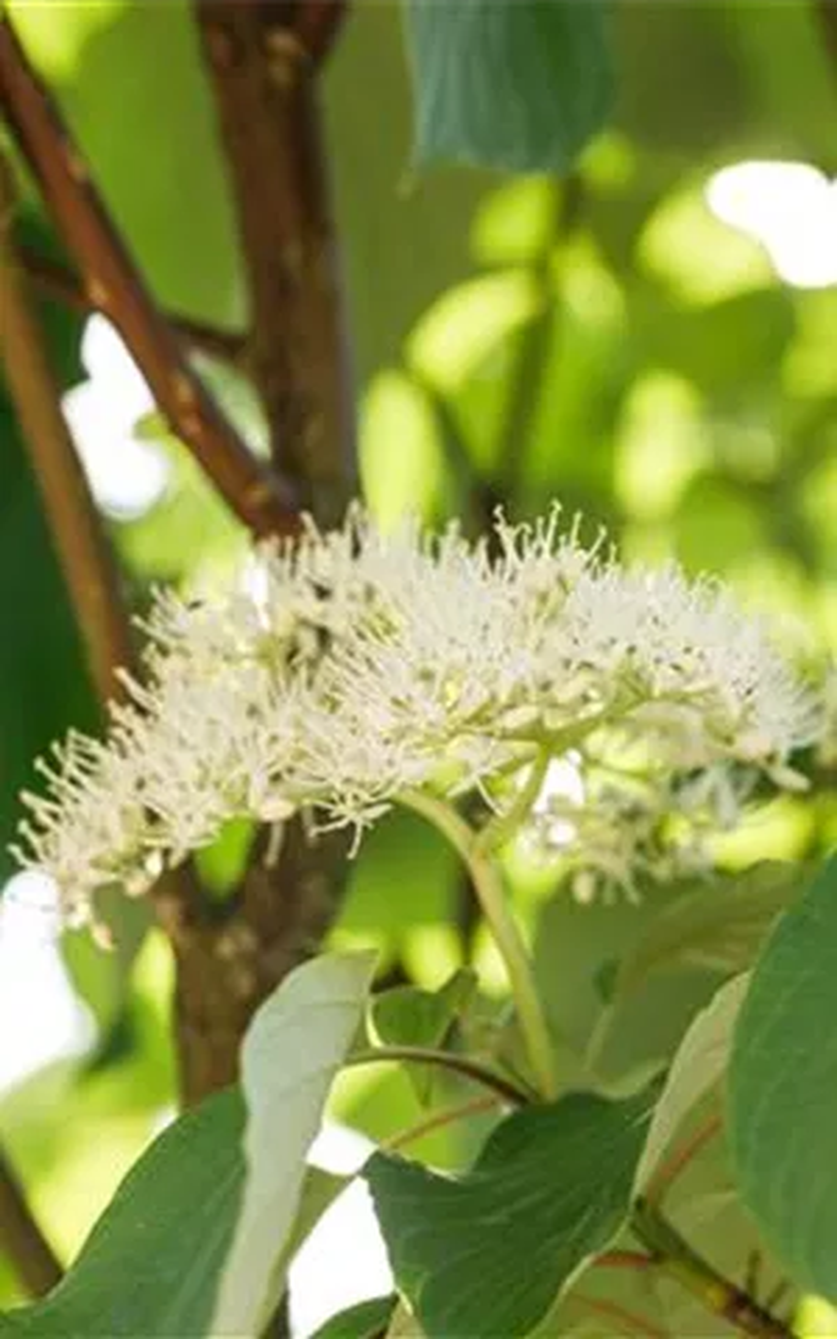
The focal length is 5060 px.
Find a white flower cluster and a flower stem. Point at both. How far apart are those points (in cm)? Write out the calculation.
White flower cluster: at (431, 707), depth ≈ 65.6 cm
Flower stem: at (500, 933), depth ≈ 69.1 cm
Gap across the image ≈ 3.3 cm
Depth gap = 69.1 - 65.6 = 3.5 cm
Straight-line distance = √(gap across the image² + depth gap²) = √(3.3² + 3.5²) = 4.8 cm
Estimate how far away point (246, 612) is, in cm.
71.9
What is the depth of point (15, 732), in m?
0.90
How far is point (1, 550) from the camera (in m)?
0.92
